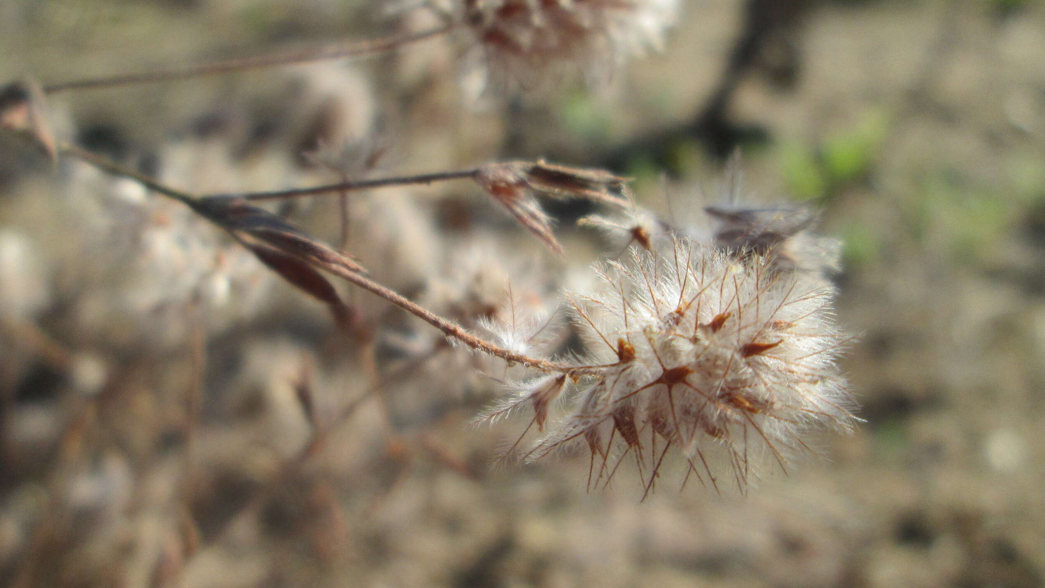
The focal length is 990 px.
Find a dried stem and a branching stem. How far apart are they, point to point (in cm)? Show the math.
Dried stem: at (332, 266), depth: about 3.9 cm
Branching stem: at (359, 185), depth: about 4.1 cm
Offset across the image: about 0.4 cm
Depth offset = 4.1 - 3.9 = 0.2 cm
Straight-line distance = sqrt(offset across the image^2 + depth offset^2) = sqrt(0.4^2 + 0.2^2) = 0.4 cm
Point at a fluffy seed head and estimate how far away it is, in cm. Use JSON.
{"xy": [694, 367], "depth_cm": 3.9}
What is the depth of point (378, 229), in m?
0.06
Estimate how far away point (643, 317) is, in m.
0.04
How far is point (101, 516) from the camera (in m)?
0.07
